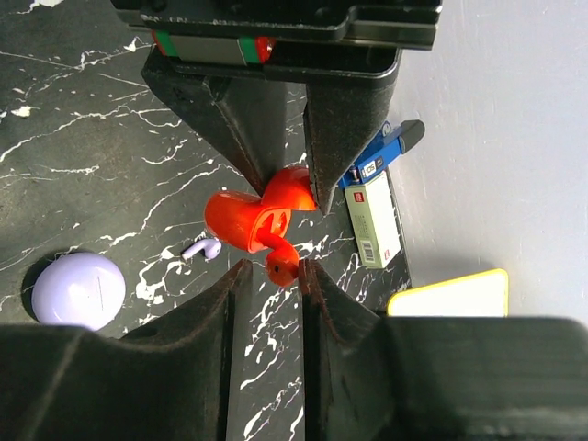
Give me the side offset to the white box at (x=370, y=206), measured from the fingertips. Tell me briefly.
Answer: Around 10.3 cm to the right.
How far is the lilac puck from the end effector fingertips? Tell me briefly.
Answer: Roughly 13.1 cm.
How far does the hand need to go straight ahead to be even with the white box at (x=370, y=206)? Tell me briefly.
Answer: Close to 20.9 cm.
